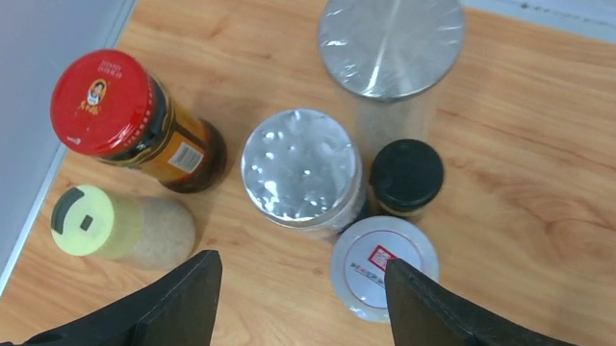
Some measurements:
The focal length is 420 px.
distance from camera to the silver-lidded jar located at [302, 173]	197 mm
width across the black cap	42 mm
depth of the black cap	233 mm
